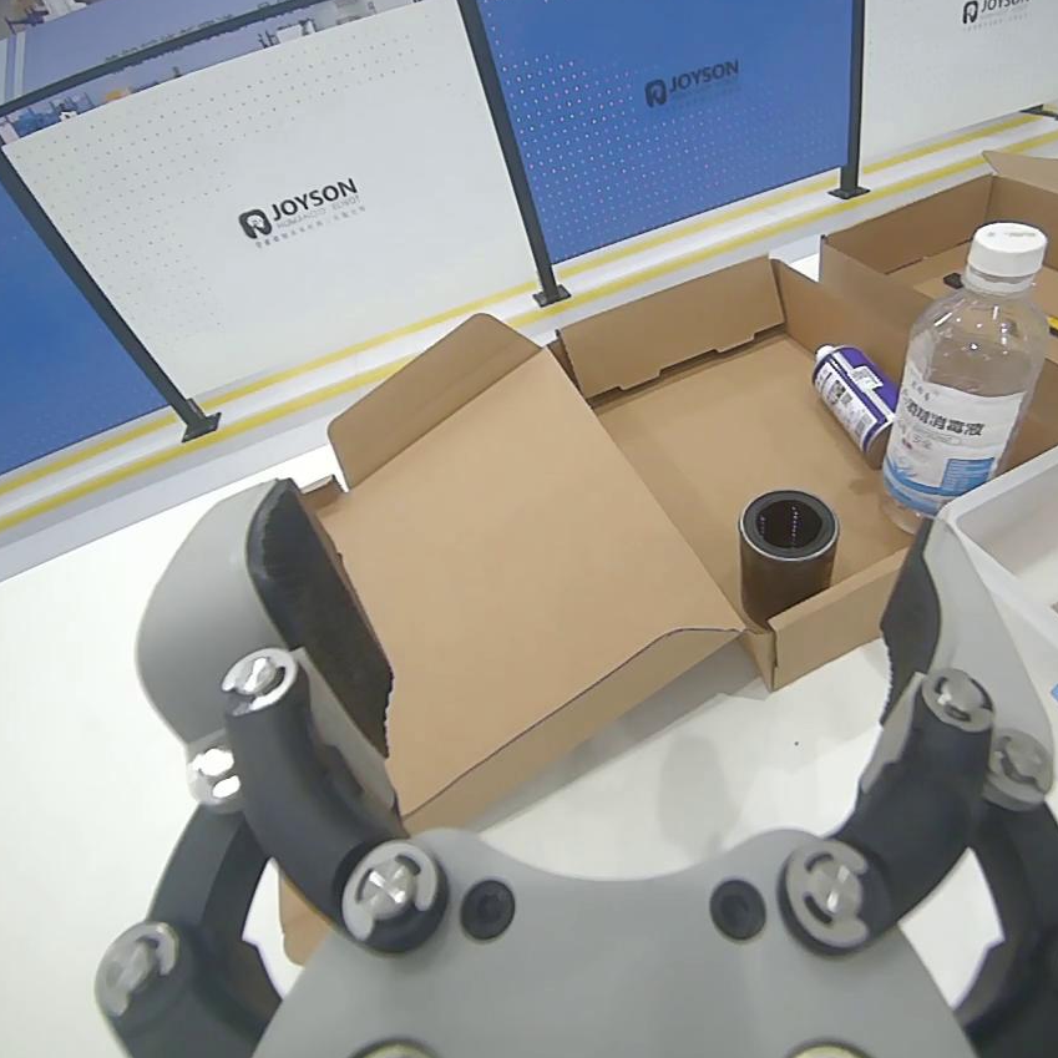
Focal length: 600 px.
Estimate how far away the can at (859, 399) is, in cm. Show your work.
Actual size ~ 4.4 cm
Edges: (835, 418), (887, 377)
Size in pixels = sqrt((887 - 835)**2 + (418 - 377)**2) = 66 px
Depth = focal length * actual size / size in pixels = 600 * 4.4 / 66 = 40.0 cm
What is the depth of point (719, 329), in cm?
53.0
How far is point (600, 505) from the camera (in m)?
0.36
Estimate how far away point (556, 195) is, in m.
2.31
